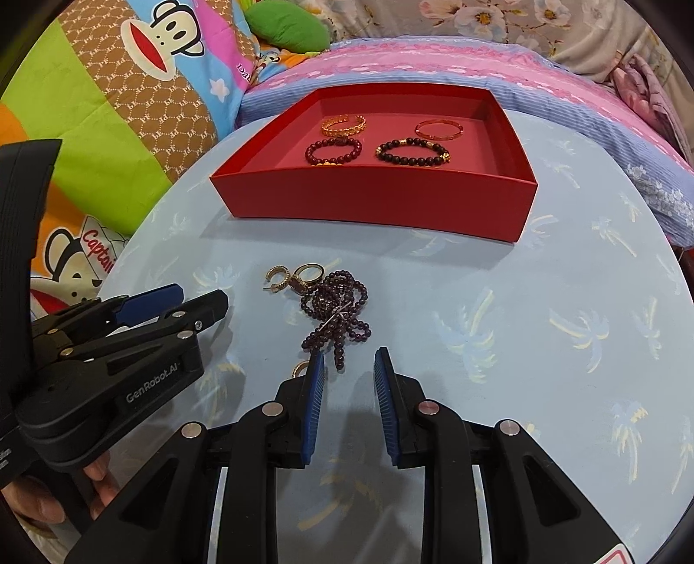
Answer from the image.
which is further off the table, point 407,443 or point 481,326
Point 407,443 is higher.

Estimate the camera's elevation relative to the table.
It's 13.6 centimeters up.

